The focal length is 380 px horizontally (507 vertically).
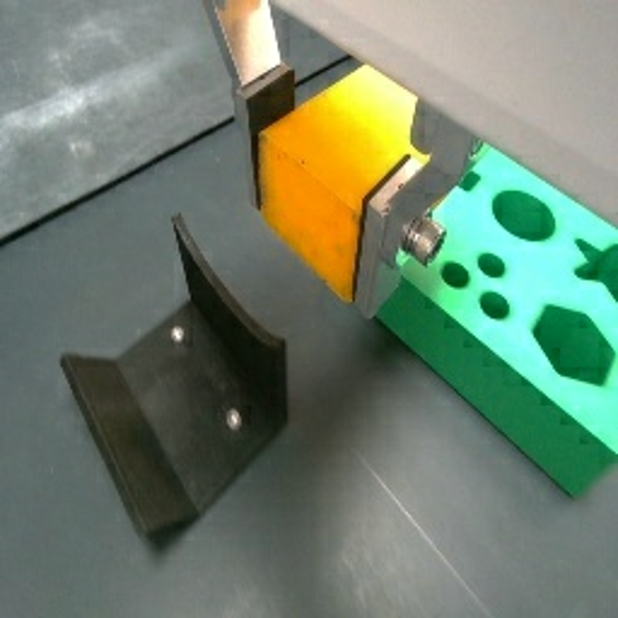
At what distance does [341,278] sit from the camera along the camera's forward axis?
0.143 m

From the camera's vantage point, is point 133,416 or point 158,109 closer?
point 133,416

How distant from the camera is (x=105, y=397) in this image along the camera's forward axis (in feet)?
0.837

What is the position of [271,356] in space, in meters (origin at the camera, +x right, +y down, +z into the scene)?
(-0.019, 0.022, 0.231)

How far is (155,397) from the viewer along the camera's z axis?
0.277 metres

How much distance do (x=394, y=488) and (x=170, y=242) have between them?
264mm

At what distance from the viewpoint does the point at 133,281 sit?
13.53 inches

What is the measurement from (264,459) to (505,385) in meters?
0.170

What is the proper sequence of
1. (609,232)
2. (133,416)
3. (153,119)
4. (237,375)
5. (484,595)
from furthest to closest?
(153,119), (609,232), (237,375), (133,416), (484,595)

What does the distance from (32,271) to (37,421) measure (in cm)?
12.8

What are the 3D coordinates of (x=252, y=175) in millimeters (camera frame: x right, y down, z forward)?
(-21, -42, 158)

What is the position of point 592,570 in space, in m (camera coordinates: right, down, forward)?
(0.179, 0.121, 0.230)

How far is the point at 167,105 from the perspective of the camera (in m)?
0.437

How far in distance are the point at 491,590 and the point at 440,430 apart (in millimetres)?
79

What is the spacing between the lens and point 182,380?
0.284 m

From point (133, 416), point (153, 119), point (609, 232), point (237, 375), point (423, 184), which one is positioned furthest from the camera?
point (153, 119)

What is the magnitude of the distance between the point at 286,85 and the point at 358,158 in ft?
0.135

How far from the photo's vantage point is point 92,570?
0.742ft

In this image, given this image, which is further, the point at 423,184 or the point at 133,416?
the point at 133,416

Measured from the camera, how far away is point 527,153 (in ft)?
0.212

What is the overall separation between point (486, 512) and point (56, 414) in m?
0.308

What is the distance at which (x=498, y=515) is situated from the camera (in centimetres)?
24.6
